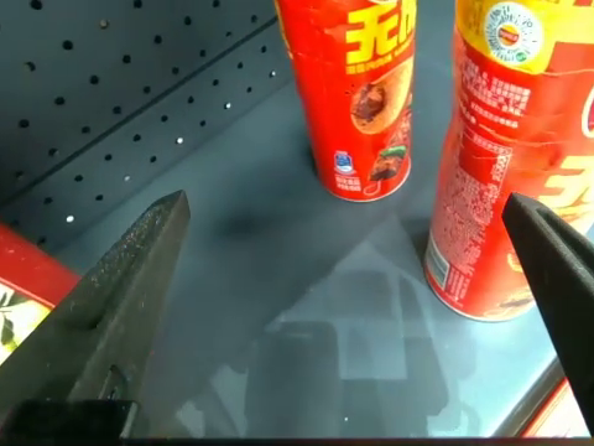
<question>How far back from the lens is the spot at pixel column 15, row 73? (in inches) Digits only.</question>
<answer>9.1</answer>
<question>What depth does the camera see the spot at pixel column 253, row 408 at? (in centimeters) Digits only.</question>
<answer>21.9</answer>
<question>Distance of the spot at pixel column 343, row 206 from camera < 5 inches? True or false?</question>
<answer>false</answer>
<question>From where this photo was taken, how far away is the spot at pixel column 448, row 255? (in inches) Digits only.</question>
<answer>7.5</answer>
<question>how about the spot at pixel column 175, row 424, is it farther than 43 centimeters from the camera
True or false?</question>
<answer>false</answer>
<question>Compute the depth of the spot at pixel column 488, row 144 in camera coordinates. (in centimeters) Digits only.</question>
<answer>11.9</answer>
